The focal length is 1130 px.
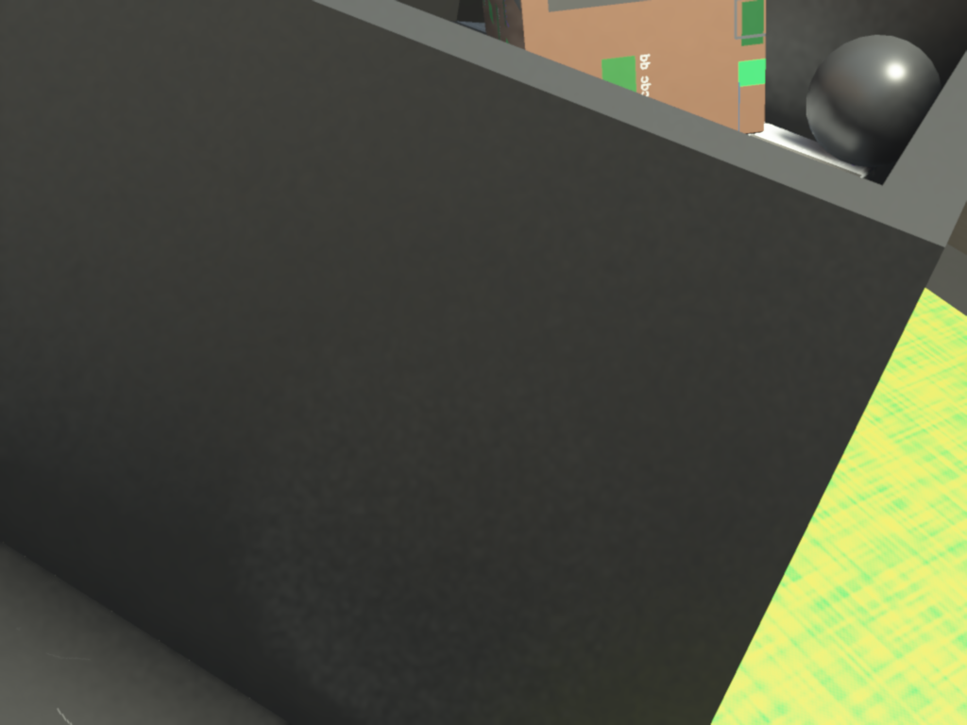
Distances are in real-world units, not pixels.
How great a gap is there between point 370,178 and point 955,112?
4.43 inches

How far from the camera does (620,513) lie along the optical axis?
0.757 feet

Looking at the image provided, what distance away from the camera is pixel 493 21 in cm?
47.5

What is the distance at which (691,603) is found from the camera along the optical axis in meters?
0.233

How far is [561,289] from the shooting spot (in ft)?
0.692

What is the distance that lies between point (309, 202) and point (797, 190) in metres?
0.101

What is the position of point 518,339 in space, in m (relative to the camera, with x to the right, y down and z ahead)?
(0.007, -0.005, 0.222)

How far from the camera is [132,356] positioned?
11.32 inches

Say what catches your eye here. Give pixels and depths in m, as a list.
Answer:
- ball (871, 99): 0.473 m

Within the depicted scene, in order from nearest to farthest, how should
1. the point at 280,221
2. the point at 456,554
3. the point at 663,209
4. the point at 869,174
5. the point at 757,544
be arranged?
the point at 663,209, the point at 757,544, the point at 280,221, the point at 456,554, the point at 869,174

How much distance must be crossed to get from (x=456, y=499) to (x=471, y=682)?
0.058m

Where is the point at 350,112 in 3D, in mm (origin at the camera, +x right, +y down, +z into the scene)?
(-25, -48, 215)

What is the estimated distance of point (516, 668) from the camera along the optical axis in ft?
0.894

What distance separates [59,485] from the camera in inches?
13.27

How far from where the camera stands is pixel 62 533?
35.1cm

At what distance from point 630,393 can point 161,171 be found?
11.5 centimetres

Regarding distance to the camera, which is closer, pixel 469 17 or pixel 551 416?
pixel 551 416

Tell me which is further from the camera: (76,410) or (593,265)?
(76,410)
